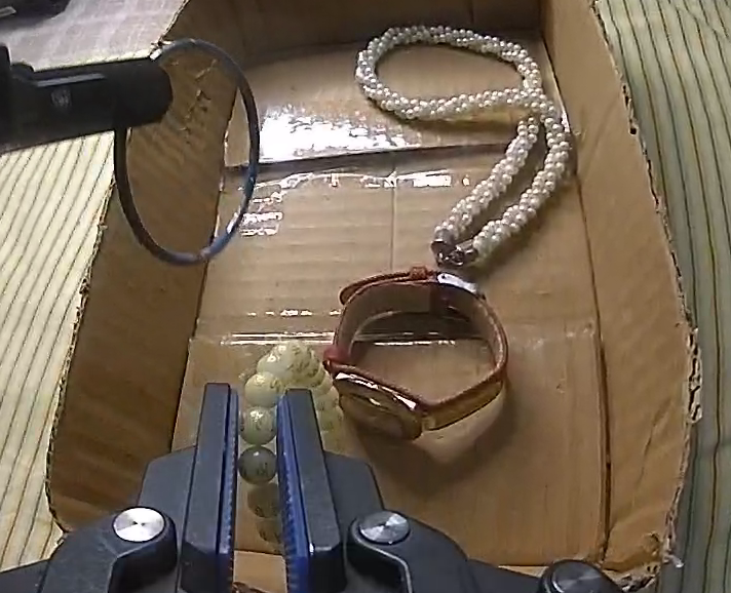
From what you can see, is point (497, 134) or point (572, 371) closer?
point (572, 371)

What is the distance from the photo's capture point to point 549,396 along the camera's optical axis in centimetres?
21.0

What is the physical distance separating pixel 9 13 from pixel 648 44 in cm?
44.1

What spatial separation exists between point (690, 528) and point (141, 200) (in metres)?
0.230

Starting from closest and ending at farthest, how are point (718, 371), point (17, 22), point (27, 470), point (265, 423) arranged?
point (265, 423) → point (718, 371) → point (27, 470) → point (17, 22)

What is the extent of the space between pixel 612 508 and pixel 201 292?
0.176 metres

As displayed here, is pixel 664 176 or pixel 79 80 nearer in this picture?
pixel 79 80

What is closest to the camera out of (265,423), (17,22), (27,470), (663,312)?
(265,423)

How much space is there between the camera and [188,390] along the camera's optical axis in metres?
0.231

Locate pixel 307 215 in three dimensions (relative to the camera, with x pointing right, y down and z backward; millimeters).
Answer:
(-24, -33, -261)

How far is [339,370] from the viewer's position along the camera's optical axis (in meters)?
0.200

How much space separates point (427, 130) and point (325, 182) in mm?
50

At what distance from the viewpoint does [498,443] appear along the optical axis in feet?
0.675

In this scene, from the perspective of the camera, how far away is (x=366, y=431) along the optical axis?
21.3 centimetres

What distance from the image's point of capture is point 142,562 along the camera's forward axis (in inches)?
2.85

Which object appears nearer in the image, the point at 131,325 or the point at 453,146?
the point at 131,325

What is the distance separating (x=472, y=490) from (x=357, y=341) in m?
0.069

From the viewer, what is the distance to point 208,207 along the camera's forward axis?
0.263m

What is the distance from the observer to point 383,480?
20.6 cm

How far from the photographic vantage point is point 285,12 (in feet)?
0.949

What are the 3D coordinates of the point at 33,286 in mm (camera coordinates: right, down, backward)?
(-158, -3, -273)

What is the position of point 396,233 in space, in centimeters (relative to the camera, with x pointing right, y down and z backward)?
(1.3, -2.5, -25.0)
